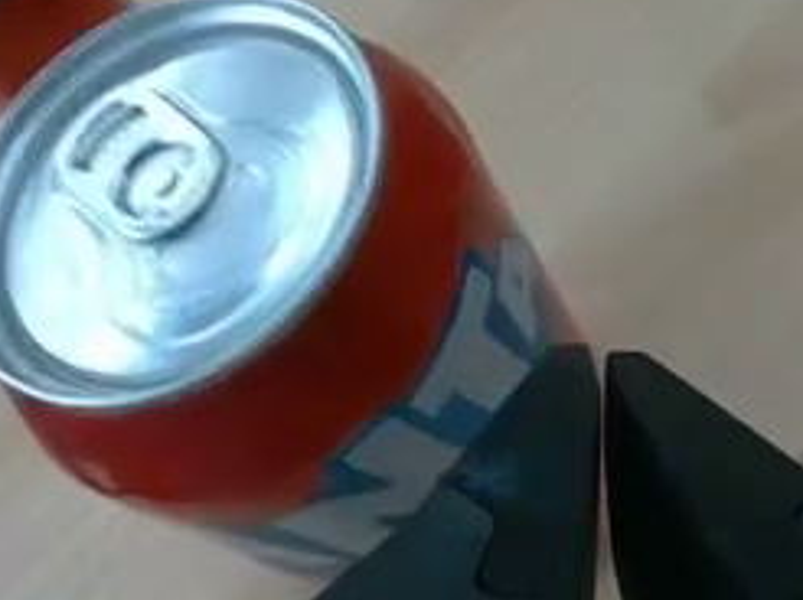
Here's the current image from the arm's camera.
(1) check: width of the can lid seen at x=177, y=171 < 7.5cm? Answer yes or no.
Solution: yes
